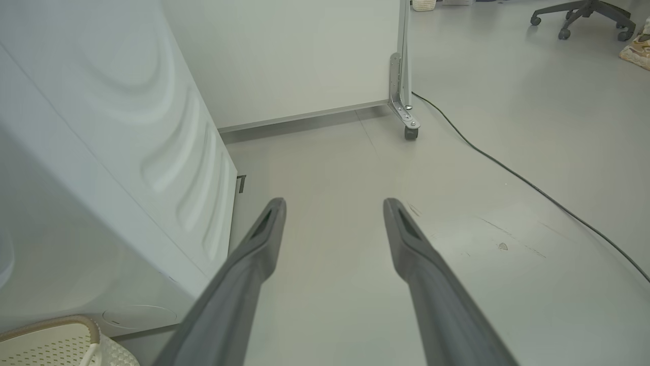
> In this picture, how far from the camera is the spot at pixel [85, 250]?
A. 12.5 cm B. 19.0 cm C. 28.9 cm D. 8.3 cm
C. 28.9 cm
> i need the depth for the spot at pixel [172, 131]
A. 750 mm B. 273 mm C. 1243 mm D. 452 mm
D. 452 mm
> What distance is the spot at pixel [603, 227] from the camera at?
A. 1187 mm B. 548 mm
B. 548 mm
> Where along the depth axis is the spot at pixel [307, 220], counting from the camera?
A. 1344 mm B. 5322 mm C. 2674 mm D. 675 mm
D. 675 mm
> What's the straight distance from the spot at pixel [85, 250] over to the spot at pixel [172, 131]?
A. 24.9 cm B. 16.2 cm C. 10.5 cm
A. 24.9 cm
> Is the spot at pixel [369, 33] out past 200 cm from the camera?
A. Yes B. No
B. No
